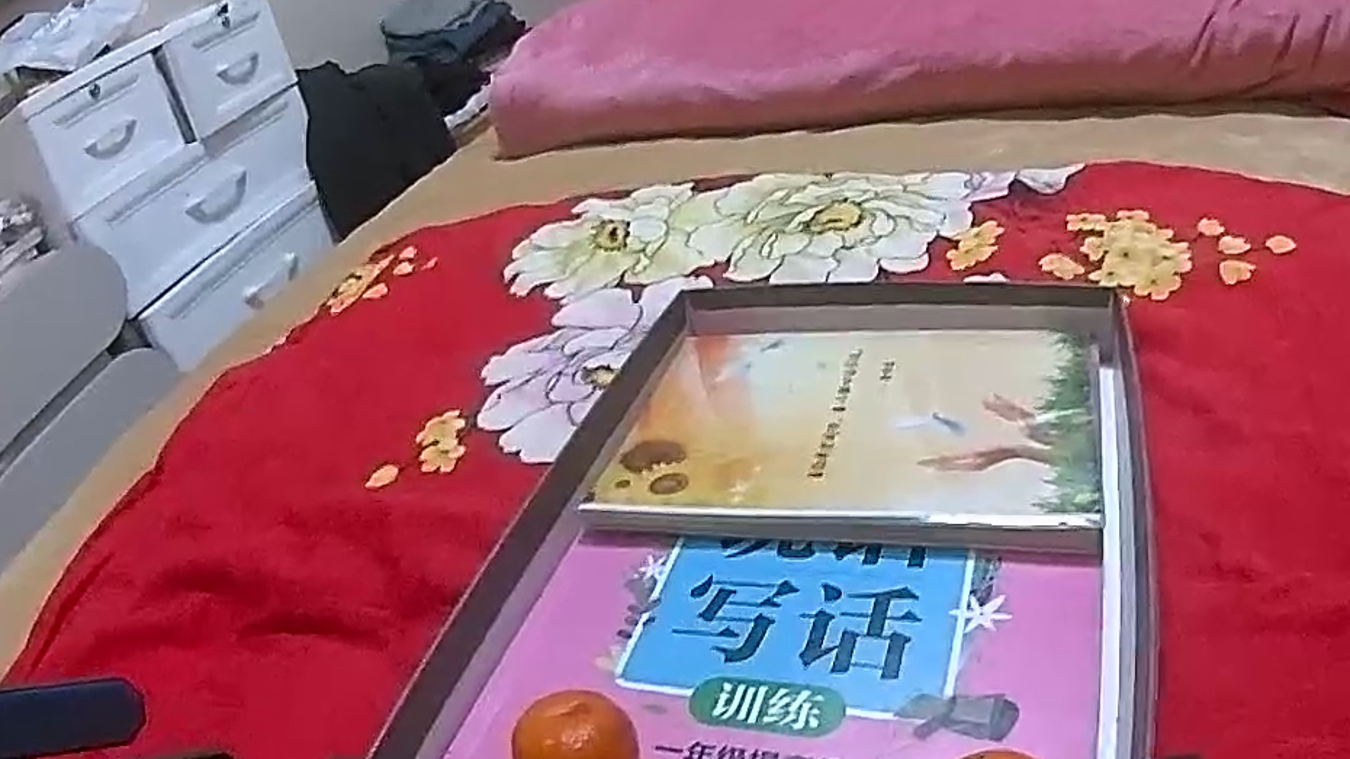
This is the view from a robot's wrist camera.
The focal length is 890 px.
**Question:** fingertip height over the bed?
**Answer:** 12.0 centimetres

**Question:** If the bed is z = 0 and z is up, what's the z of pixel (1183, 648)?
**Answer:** 0.0 centimetres

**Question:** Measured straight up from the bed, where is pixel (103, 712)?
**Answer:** 11.0 centimetres

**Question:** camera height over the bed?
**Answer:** 23.3 centimetres

